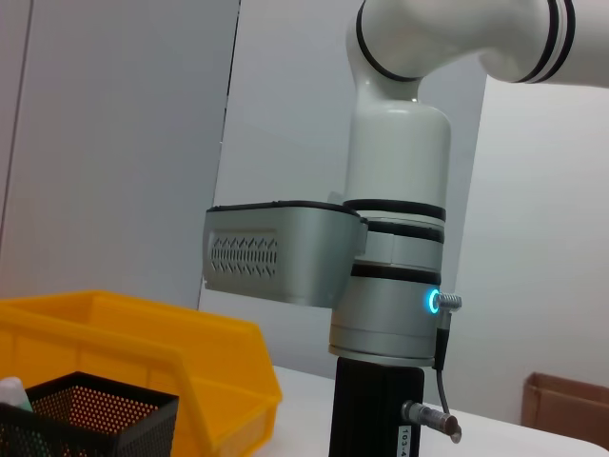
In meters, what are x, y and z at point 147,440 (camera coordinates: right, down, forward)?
(-0.080, 0.110, 0.308)

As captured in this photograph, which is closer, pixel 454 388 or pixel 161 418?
pixel 161 418

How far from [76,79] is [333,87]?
0.43m

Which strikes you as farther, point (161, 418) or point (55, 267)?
point (55, 267)

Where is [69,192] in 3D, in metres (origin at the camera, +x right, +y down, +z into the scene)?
(-0.246, -0.041, 0.628)

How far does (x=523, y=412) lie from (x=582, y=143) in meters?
1.19

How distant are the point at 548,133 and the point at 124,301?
2.39 metres

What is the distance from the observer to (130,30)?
699 millimetres

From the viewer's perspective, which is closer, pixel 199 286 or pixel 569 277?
pixel 199 286

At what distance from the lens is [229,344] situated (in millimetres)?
536

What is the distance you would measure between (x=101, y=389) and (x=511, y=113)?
2.53m

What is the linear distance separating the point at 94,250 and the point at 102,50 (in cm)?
22.7

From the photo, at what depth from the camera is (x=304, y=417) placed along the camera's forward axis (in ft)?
2.14

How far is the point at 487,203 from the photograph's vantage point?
2.64 meters

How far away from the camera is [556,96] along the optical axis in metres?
2.54

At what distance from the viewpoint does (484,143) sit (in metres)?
2.60

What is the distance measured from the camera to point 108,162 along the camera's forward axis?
2.243 ft

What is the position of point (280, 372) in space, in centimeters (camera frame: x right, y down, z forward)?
(-2.6, 20.2, 82.6)

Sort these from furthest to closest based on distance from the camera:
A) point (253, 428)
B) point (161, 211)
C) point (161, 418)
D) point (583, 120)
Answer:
point (583, 120) > point (161, 211) > point (253, 428) > point (161, 418)

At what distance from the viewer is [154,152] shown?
774 mm

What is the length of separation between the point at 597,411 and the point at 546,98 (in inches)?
51.60

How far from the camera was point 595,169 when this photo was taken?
8.331 ft

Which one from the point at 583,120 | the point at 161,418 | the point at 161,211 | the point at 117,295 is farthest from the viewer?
the point at 583,120
